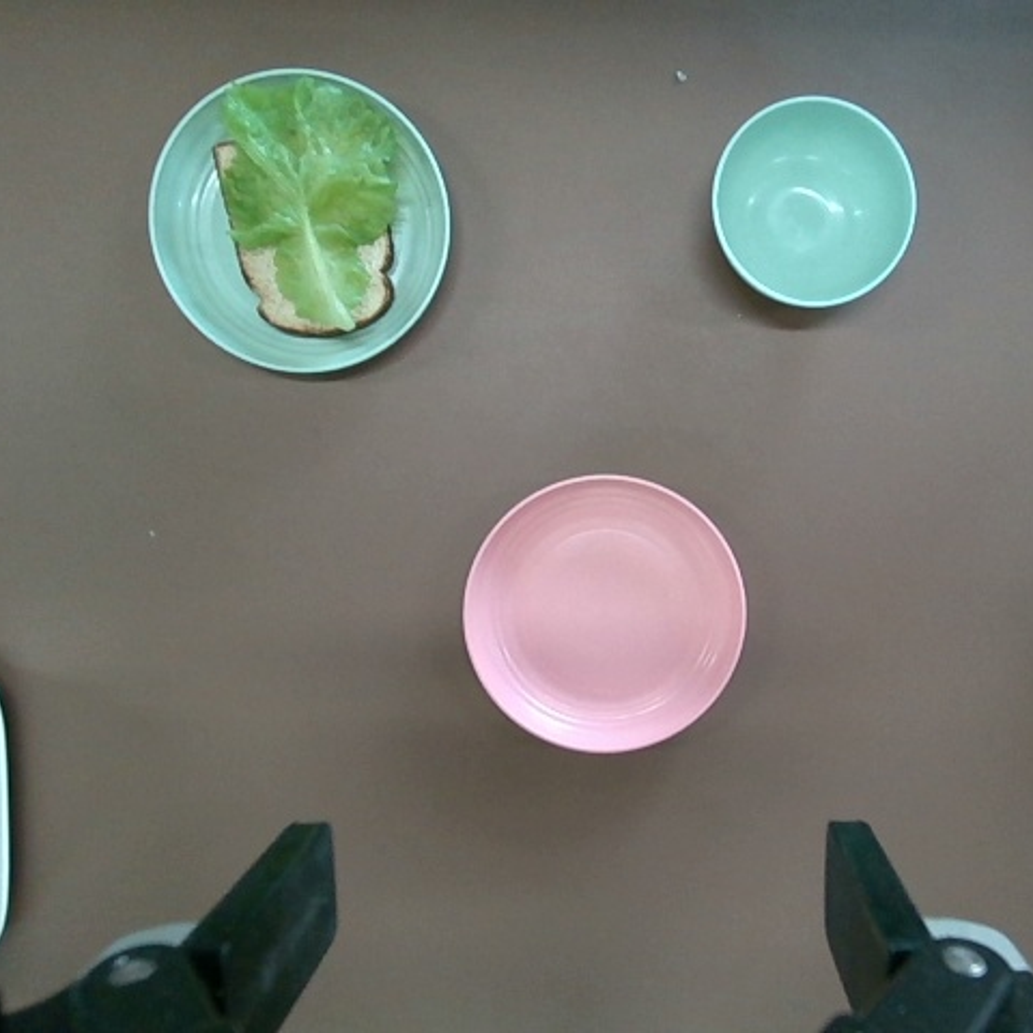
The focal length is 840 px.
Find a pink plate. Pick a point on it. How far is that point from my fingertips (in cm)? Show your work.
Where the fingertips would meet: pixel (582, 841), depth ~ 16.4 cm
Pink plate: pixel (607, 612), depth ~ 60.8 cm
Ahead = object depth - fingertip depth = 60.8 - 16.4 = 44.4 cm
Right of the fingertips ~ -0.9 cm
Down from the fingertips ~ 0.1 cm
Total distance = sqrt(ahead**2 + right**2 + down**2) = sqrt(44.4**2 + (-0.9)**2 + 0.1**2) = 44.4 cm
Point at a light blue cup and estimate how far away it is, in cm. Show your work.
Pixel: (812, 199)
Opposite edges: (814, 97), (814, 306)
Span in the image = 306 - 97 = 209 px
True span ~ 13.5 cm
Depth = focal length * true span / span in the image = 840 * 13.5 / 209 = 54.3 cm
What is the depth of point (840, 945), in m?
0.139
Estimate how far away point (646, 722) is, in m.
0.599
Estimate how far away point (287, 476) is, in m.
0.592
